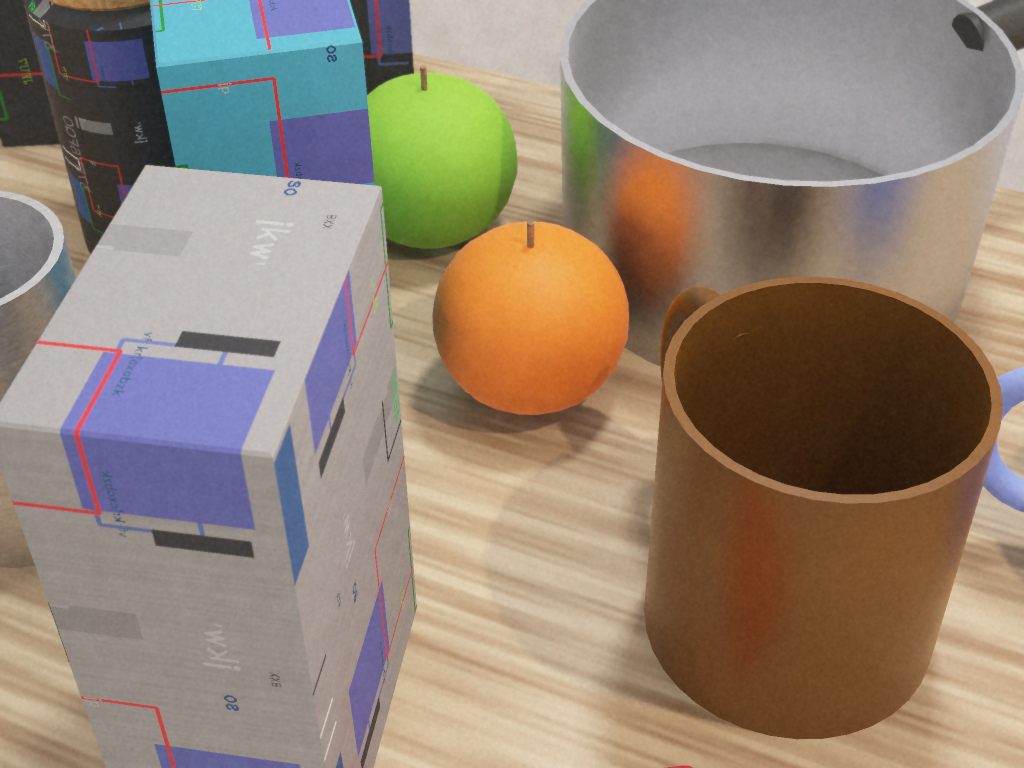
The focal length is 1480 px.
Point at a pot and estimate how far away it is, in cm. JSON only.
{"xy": [786, 124], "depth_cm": 66.0}
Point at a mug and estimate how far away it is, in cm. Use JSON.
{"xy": [796, 564], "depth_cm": 39.0}
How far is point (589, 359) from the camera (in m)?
0.510
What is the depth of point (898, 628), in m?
0.412
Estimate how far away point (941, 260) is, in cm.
53.1
